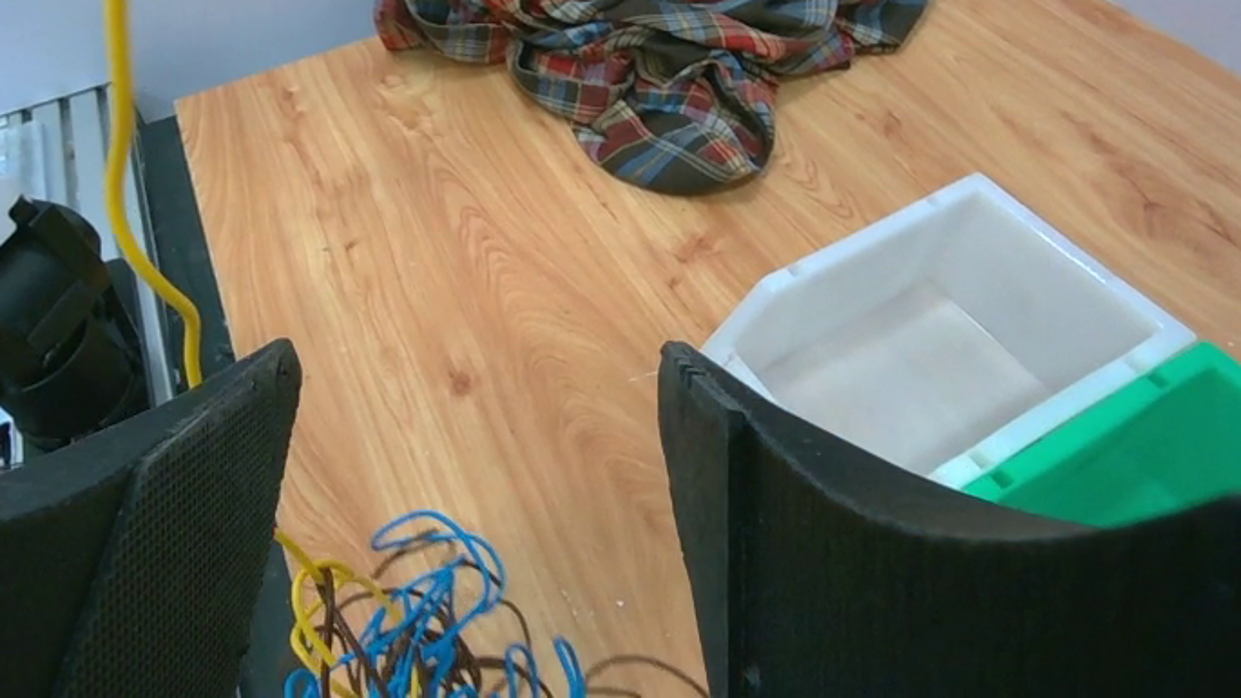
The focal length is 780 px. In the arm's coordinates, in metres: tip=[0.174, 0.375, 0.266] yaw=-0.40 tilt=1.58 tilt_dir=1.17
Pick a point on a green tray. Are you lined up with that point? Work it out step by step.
Green tray: pixel (1176, 443)
Where the gripper would land, going straight down: (533, 680)
Offset right in the picture: about 0.297 m
Offset up in the picture: about 0.084 m
Picture right, in the arm's axes = (cos(yaw), sin(yaw)) = (cos(-0.40), sin(-0.40)) = (0.921, -0.389)
Picture up, in the arm's axes = (-sin(yaw), cos(yaw)) = (0.389, 0.921)
Move = offset right * picture right + offset up * picture up = 0.297 * (0.921, -0.389) + 0.084 * (0.389, 0.921) = (0.306, -0.038) m
New position = tip + move = (0.174, 0.375) + (0.306, -0.038) = (0.480, 0.337) m
Distance to move = sqrt(0.306^2 + (-0.038)^2) = 0.308 m
Lined up (within 0.02 m)? 0.308 >= 0.02, so no
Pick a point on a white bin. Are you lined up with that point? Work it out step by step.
White bin: pixel (948, 330)
Where the gripper would land, going straight down: (533, 680)
Offset right in the picture: about 0.236 m
Offset up in the picture: about 0.170 m
Picture right, in the arm's axes = (cos(yaw), sin(yaw)) = (cos(-0.40), sin(-0.40)) = (0.921, -0.389)
Picture up, in the arm's axes = (-sin(yaw), cos(yaw)) = (0.389, 0.921)
Move = offset right * picture right + offset up * picture up = 0.236 * (0.921, -0.389) + 0.170 * (0.389, 0.921) = (0.283, 0.065) m
New position = tip + move = (0.174, 0.375) + (0.283, 0.065) = (0.457, 0.440) m
Distance to move = sqrt(0.283^2 + 0.065^2) = 0.290 m
Lined up (within 0.02 m)? 0.290 >= 0.02, so no
